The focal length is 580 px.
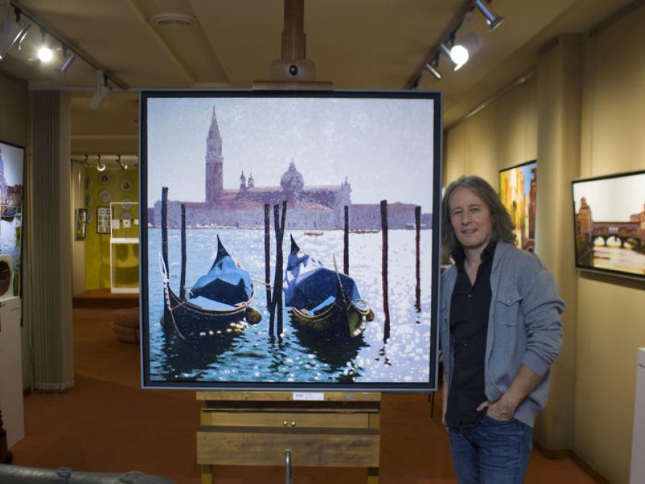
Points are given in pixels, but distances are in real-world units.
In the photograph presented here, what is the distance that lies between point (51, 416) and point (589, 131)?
15.5ft

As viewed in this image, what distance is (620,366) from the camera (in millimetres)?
3428

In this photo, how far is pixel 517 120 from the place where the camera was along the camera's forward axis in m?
5.09

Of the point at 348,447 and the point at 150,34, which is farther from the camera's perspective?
the point at 150,34

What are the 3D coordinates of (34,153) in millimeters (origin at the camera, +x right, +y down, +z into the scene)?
(-2676, -820, 5349)

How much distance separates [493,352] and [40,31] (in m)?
3.52

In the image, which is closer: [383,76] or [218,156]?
[218,156]

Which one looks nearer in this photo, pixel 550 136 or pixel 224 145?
pixel 224 145

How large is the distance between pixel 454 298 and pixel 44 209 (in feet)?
15.1

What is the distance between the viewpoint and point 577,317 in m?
3.98

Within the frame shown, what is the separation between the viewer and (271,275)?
210cm

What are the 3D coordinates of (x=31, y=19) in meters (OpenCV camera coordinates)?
(-1.81, -1.38, 3.57)

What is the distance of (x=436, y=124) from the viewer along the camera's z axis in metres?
2.06

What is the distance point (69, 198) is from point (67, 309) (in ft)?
3.50

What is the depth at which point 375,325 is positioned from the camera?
6.91 ft

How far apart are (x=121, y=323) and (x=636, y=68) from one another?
22.3 feet

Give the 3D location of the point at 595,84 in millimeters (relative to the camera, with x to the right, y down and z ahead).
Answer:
(1787, -1033, 3811)

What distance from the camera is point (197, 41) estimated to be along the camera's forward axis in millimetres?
4478

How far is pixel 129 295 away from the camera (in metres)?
11.8

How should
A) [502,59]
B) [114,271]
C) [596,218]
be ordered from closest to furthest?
[596,218], [502,59], [114,271]

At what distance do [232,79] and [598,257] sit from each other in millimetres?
3357

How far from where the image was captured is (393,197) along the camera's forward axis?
81.9 inches

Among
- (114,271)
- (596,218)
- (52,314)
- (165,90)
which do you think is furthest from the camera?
(114,271)
